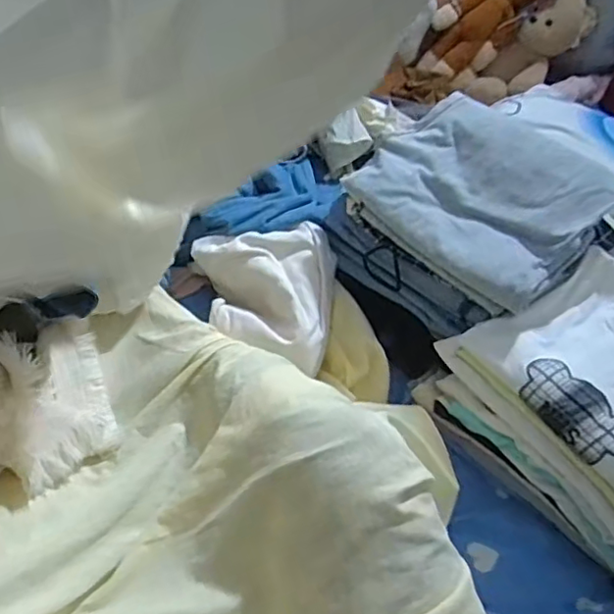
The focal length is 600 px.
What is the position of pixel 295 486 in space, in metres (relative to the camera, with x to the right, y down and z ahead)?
(-0.011, 0.156, 0.518)

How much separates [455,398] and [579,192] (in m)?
0.271

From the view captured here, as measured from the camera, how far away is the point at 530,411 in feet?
2.091

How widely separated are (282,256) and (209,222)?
112mm

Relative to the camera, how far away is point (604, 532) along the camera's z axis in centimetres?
63.1

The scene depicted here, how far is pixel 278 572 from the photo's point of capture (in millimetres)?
502

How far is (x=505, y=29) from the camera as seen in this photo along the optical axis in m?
1.261

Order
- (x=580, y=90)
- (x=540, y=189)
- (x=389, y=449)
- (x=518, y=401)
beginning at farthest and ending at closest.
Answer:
1. (x=580, y=90)
2. (x=540, y=189)
3. (x=518, y=401)
4. (x=389, y=449)

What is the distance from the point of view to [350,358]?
29.40 inches

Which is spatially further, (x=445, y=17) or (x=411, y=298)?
(x=445, y=17)

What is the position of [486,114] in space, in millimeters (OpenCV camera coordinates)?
(214, -233, 759)

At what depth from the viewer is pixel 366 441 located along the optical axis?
51.5cm

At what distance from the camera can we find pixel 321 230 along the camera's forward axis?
0.790 m

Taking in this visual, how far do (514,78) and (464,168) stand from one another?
637mm

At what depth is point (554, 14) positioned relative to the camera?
1.236m

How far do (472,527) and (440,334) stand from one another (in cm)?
22.9

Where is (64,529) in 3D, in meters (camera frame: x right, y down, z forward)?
(-0.215, 0.196, 0.501)

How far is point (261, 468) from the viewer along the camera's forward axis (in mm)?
541

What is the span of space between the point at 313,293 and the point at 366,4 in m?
0.505

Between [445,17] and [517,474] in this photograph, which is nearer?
[517,474]

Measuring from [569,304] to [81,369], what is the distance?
544mm

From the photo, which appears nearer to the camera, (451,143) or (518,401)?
(518,401)

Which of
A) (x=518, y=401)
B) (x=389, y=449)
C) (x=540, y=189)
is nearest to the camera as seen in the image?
(x=389, y=449)
